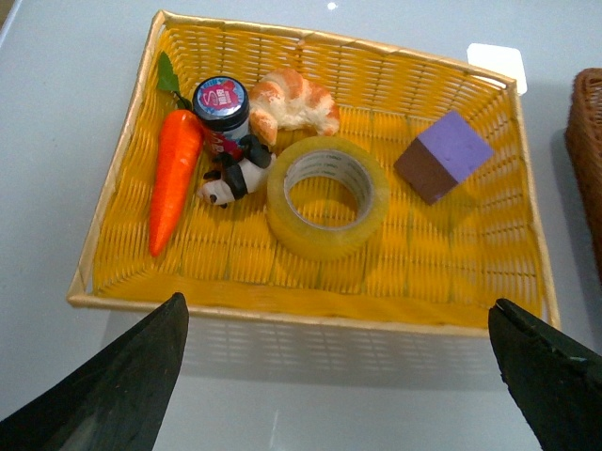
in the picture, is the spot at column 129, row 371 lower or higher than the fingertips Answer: lower
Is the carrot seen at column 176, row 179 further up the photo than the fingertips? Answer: yes
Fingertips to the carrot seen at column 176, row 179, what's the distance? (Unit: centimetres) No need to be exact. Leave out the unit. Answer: 27
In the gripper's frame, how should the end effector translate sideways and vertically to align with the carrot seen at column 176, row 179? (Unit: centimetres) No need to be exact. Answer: left: 12, down: 6
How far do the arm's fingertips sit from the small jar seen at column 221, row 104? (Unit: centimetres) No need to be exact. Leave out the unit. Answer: 25
